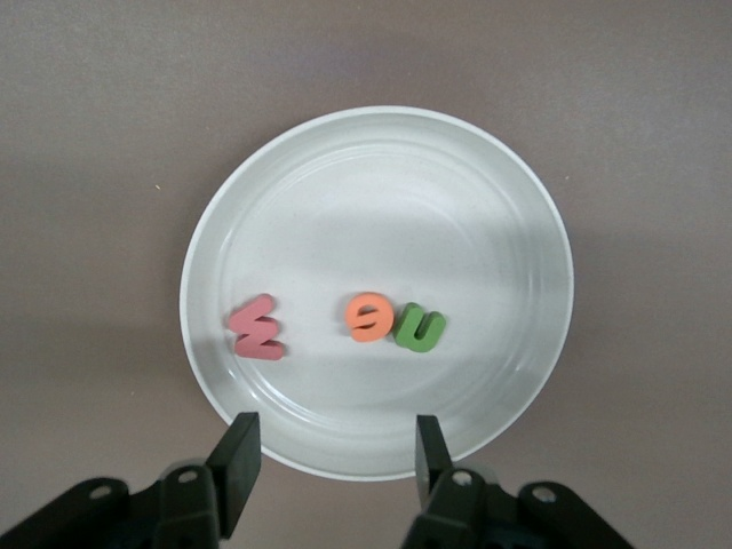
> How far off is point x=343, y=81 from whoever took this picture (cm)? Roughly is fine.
It's roughly 21 cm from the lens.
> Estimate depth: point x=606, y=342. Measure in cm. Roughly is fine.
It's about 27 cm away.
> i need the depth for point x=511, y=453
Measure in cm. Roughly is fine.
29 cm.
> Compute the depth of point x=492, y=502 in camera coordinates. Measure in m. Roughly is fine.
It's roughly 0.11 m from the lens.
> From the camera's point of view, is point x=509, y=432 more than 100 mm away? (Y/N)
Y
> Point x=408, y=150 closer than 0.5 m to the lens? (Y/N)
Y
